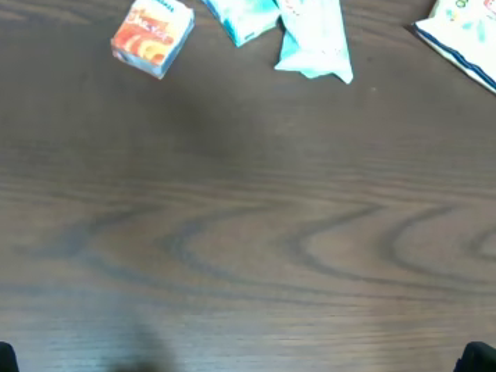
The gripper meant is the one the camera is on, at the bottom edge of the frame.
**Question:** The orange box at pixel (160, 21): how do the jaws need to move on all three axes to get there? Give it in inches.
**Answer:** 2.6 inches to the left; 1.8 inches up; 15.2 inches forward

